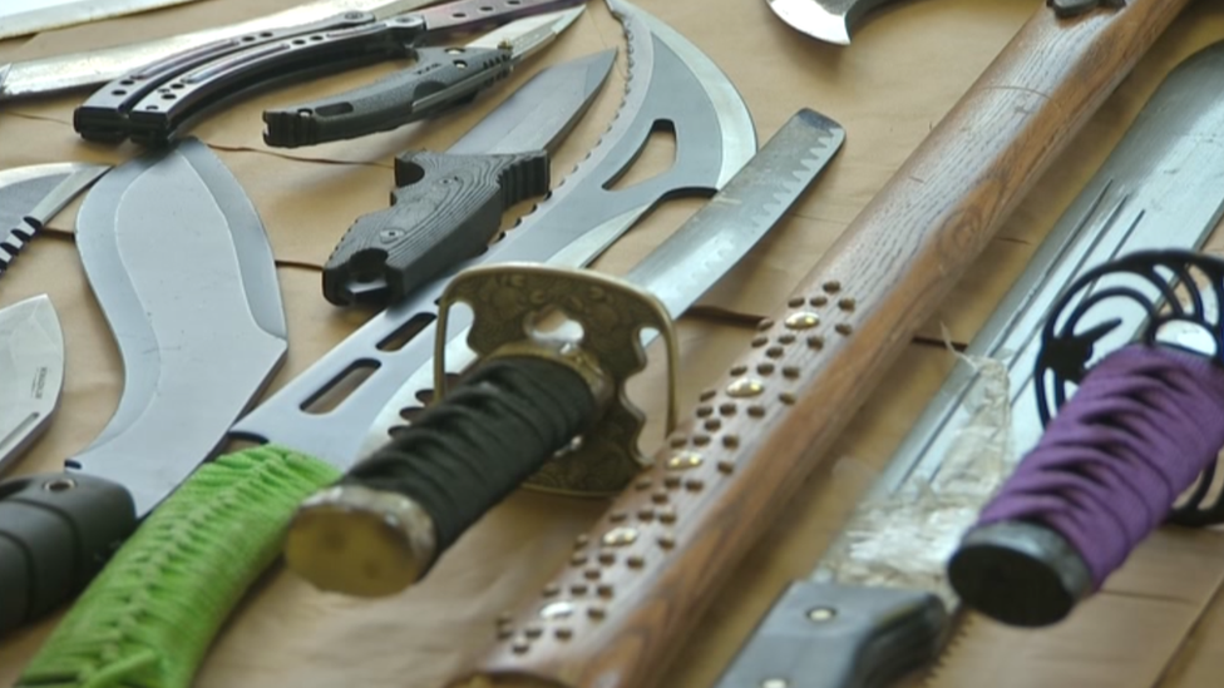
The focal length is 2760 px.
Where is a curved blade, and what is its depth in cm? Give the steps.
Pixel: (177, 312)
Edge pixels: (151, 508), (188, 139)
Apparent size = √((188 − 151)² + (508 − 139)²) = 371 px
True size ≈ 18.0 cm
Depth = focal length × true size / apparent size = 2760 × 18.0 / 371 = 133.9 cm
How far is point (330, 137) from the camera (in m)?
1.48
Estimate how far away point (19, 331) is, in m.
1.32
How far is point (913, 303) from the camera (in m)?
1.26
